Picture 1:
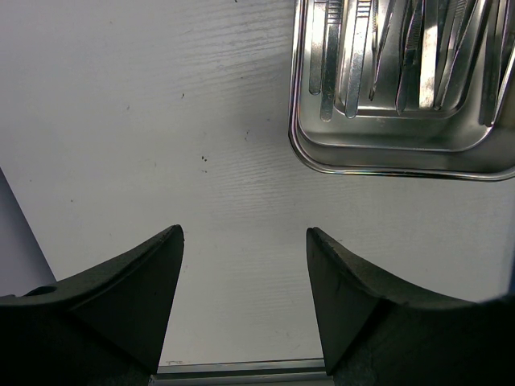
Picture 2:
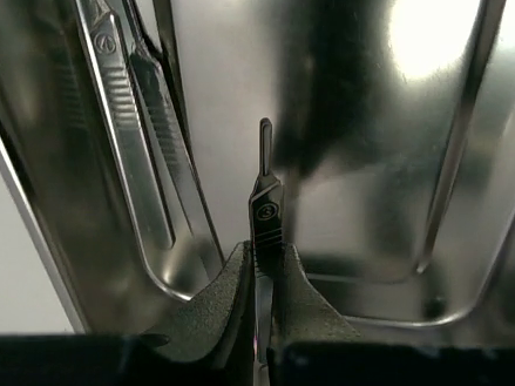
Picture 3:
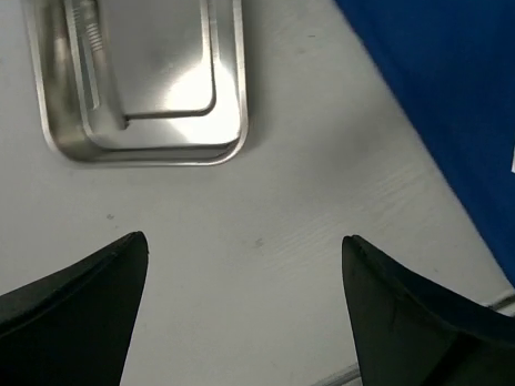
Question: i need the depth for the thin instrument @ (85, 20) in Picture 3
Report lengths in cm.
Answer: 35

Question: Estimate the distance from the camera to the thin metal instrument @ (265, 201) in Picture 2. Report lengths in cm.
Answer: 13

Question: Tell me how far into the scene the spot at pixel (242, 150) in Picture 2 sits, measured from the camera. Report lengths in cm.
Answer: 16

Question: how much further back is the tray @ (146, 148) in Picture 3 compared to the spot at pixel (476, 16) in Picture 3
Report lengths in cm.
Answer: 7

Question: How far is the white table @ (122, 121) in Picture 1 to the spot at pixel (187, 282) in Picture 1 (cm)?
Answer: 16

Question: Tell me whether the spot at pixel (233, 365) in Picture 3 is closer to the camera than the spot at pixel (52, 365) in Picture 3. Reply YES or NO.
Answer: NO

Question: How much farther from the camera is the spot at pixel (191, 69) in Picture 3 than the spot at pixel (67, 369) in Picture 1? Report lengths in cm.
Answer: 28

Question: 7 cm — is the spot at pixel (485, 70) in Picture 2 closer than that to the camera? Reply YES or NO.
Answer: NO

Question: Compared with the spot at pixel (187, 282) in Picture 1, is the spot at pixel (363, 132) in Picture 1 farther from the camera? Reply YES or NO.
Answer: NO

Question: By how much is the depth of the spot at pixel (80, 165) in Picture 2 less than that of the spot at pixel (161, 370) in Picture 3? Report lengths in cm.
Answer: 26

